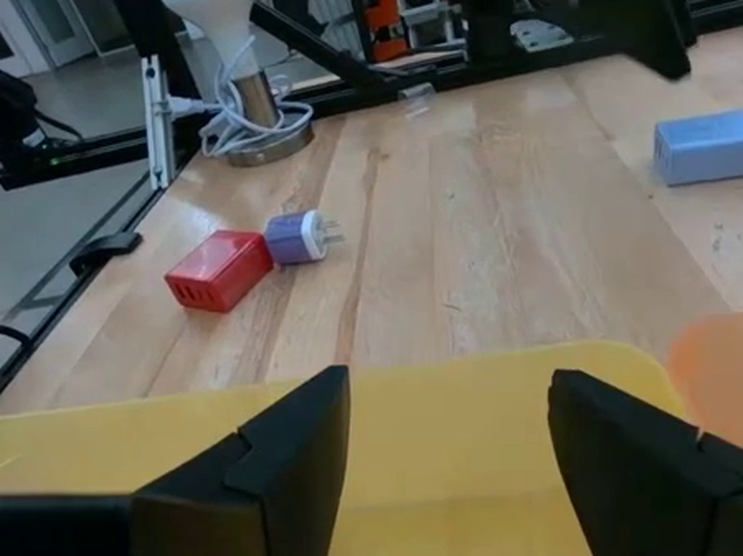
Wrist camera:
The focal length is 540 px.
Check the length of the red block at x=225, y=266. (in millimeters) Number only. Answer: 68
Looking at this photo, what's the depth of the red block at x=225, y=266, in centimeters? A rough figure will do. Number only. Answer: 34
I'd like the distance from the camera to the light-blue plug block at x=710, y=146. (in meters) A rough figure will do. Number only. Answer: 0.32
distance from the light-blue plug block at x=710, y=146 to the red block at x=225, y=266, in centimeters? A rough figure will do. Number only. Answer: 31
